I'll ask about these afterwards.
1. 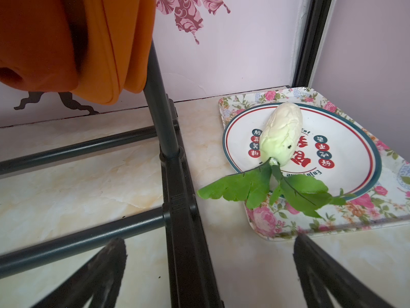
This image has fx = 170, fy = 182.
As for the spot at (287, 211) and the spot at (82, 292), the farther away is the spot at (287, 211).
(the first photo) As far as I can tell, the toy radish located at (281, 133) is 22.9 cm from the camera.
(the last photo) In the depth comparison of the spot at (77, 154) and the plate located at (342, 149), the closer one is the plate located at (342, 149).
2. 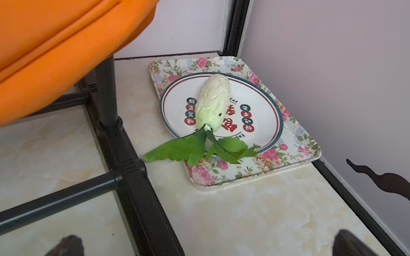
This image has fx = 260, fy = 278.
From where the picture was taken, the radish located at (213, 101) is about 39.4 cm away.
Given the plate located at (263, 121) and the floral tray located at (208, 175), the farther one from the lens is the plate.
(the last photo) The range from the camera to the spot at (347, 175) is 45.3 cm.
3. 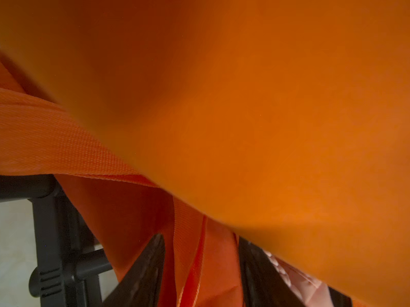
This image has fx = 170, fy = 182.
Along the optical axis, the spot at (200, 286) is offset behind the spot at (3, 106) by 3.9 cm.
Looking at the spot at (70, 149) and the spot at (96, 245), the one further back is the spot at (96, 245).
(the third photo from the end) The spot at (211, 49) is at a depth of 42.9 cm.
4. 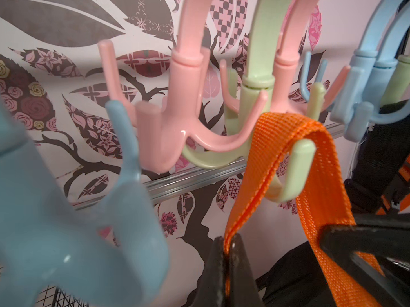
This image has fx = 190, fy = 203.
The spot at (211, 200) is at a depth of 46.8 cm.
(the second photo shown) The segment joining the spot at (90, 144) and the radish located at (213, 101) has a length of 18.8 cm.
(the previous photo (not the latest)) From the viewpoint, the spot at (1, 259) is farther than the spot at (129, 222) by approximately 4.6 cm.
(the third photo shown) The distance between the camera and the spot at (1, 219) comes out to 17.1 cm.
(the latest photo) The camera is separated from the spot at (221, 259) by 7.8 cm.
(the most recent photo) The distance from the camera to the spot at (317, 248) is 11.7 cm.
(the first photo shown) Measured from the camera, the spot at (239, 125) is 31.1 cm away.
